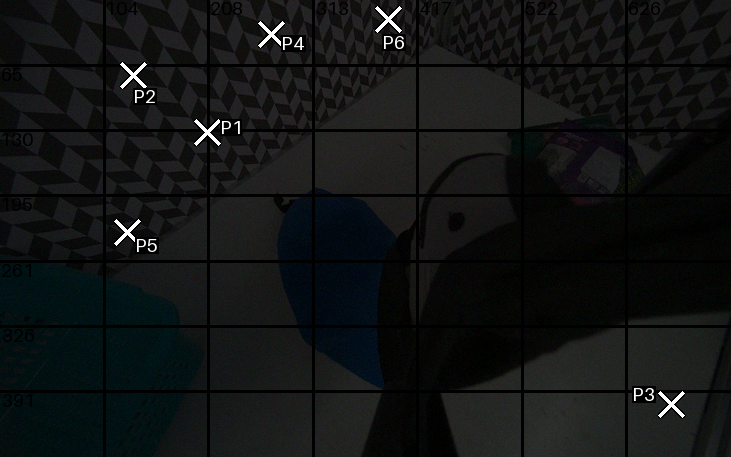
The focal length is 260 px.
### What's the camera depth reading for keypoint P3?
about 29.5 cm

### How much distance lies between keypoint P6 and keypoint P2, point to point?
about 46.1 cm

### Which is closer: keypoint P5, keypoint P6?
keypoint P5

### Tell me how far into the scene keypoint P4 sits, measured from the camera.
about 39.6 cm

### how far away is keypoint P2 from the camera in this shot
about 31.4 cm

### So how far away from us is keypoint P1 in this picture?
about 41.2 cm

